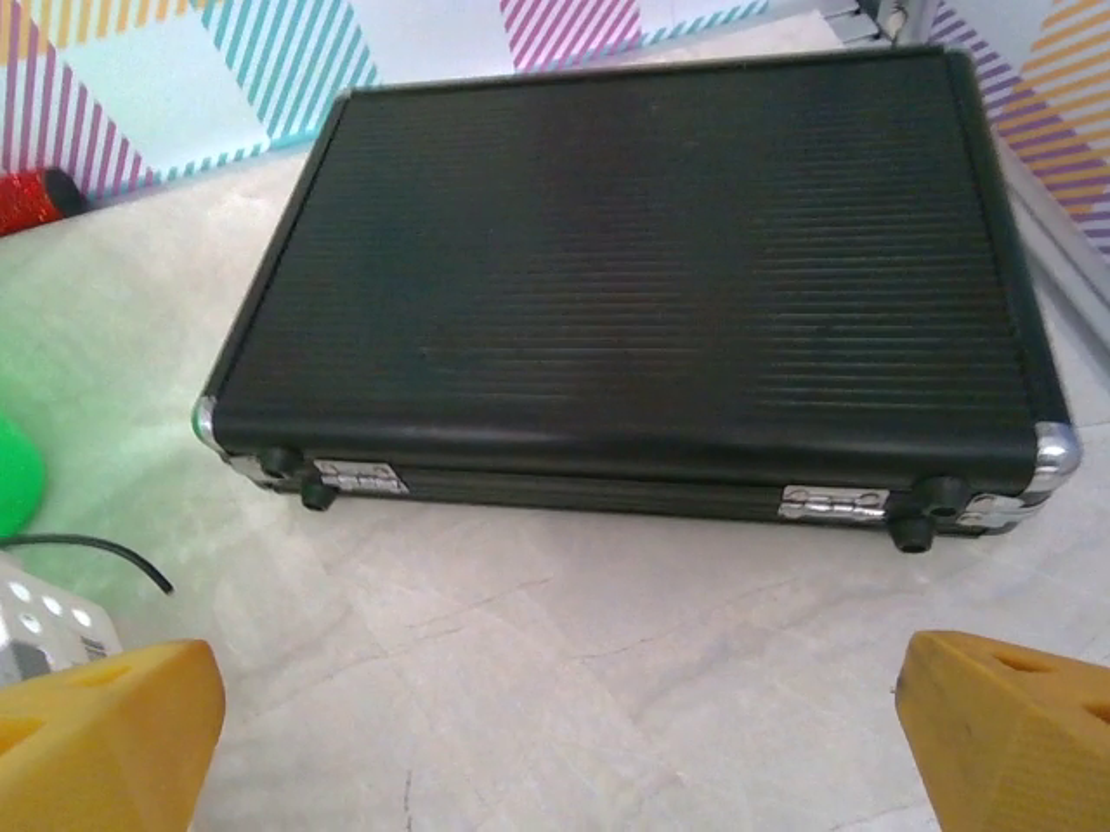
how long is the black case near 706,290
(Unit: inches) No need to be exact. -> 11 inches.
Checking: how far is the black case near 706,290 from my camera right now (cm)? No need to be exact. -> 24 centimeters.
